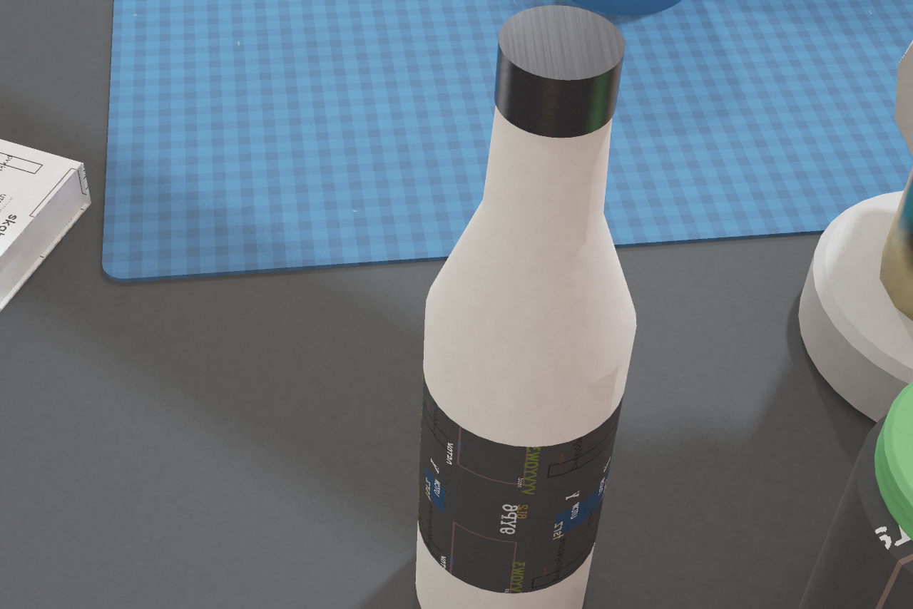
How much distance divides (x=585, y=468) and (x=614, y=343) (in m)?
0.048

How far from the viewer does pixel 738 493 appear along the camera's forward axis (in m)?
0.531

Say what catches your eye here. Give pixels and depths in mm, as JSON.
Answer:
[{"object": "bottle", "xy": [528, 336], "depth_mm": 372}]

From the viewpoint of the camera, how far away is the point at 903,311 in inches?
21.70

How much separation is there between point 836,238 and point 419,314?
175mm

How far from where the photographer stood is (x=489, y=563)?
0.440 m

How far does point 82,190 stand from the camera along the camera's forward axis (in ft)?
2.038

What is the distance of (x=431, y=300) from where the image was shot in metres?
0.397

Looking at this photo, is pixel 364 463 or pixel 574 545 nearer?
pixel 574 545

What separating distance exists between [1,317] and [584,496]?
0.277 meters

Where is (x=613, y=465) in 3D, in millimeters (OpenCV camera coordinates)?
(60, 61, 538)

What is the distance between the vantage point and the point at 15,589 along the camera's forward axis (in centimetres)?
49.0

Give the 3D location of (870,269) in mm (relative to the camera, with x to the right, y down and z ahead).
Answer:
(167, -14, 568)

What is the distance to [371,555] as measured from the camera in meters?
0.505

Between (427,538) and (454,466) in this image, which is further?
(427,538)

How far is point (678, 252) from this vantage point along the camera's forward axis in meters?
0.622

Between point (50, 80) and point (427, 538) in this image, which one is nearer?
point (427, 538)

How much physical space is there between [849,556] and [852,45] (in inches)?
14.97
